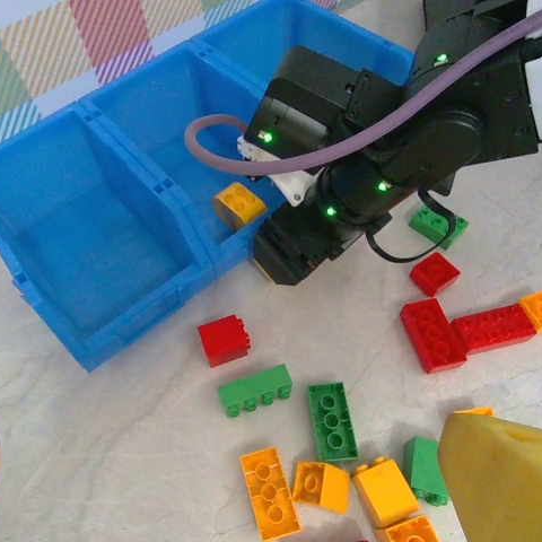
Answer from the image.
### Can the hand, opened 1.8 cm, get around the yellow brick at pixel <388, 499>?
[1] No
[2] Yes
1

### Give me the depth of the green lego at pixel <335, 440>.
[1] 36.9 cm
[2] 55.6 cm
1

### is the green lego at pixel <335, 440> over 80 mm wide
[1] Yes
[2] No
2

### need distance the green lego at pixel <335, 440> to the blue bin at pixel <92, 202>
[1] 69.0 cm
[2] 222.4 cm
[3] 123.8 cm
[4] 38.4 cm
4

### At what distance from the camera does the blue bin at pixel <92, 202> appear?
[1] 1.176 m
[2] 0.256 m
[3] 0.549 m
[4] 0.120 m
3

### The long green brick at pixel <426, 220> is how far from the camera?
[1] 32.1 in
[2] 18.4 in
2

